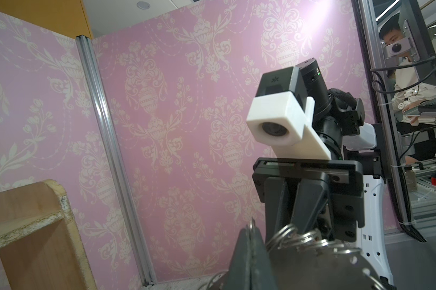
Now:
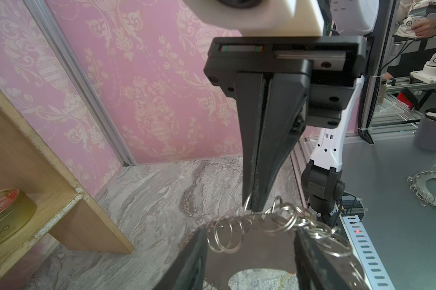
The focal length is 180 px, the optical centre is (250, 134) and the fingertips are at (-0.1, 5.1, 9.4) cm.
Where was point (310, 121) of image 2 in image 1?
[335, 231]
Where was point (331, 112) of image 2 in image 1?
[348, 223]
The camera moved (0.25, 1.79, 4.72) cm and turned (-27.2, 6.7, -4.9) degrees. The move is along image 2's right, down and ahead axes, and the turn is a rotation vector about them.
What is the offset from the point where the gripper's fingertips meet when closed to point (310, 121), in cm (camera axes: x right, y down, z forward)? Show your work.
In image 1: (335, 231)
Lens distortion: small, but non-square pixels can throw off triangulation
Estimated depth ≈ 15.0 cm
Right of the camera = (x - centre x) · depth / focal length = (310 - 250) · 15.0 / 180 = 5.0 cm
Down from the camera = (y - centre y) · depth / focal length = (121 - 134) · 15.0 / 180 = -1.1 cm
From the fingertips = (right, down, depth) - fingertips = (5.0, -1.1, 15.0) - (-0.1, 5.1, 9.4) = (5.1, -6.2, 5.6) cm
If I closed now, would that point be between the fingertips? no
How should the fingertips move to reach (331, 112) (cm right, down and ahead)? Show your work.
In image 1: (348, 223)
Lens distortion: small, but non-square pixels can throw off triangulation
Estimated depth ≈ 14.0 cm
Right of the camera = (x - centre x) · depth / focal length = (331 - 250) · 14.0 / 180 = 6.3 cm
Down from the camera = (y - centre y) · depth / focal length = (112 - 134) · 14.0 / 180 = -1.7 cm
From the fingertips = (right, down, depth) - fingertips = (6.3, -1.7, 14.0) - (-0.1, 5.1, 9.4) = (6.4, -6.8, 4.6) cm
If I closed now, would that point be between the fingertips? no
